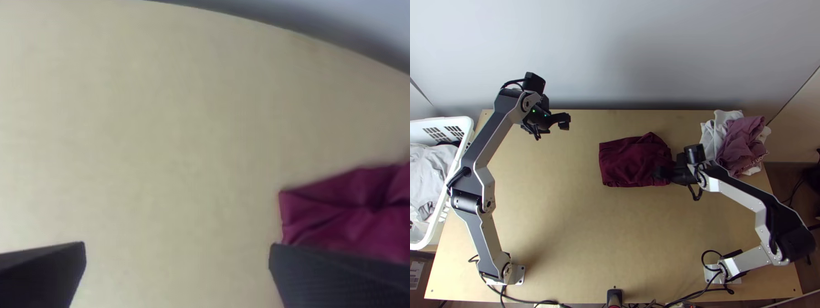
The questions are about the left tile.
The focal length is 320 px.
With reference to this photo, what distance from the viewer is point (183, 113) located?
0.278 metres

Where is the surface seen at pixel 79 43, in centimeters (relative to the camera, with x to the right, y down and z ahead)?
(-11.2, -10.2, 25.7)

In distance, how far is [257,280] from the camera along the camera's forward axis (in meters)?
0.274

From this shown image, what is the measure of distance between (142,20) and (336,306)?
0.944ft

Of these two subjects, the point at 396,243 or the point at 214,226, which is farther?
the point at 396,243

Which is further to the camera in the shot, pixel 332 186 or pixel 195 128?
pixel 332 186

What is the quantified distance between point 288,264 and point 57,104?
8.89 inches

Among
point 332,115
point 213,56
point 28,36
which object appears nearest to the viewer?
point 28,36

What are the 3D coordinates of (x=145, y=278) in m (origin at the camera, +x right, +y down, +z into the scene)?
(-0.048, 0.102, 0.241)

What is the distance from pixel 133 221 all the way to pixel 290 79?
0.218m

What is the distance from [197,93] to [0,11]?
0.699ft

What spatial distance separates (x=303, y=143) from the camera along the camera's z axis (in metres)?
0.317

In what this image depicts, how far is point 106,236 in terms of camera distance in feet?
0.779

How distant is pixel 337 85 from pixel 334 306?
0.334 meters

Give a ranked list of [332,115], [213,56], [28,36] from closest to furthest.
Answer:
1. [28,36]
2. [213,56]
3. [332,115]

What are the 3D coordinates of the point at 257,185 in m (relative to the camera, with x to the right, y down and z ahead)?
(0.049, 0.029, 0.290)

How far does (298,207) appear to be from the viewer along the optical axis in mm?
295

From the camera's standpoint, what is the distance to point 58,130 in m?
0.239

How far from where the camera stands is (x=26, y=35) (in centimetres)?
24.2

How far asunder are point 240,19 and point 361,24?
0.971 ft

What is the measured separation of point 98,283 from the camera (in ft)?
0.747

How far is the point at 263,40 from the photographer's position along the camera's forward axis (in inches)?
12.80

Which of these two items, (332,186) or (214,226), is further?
(332,186)
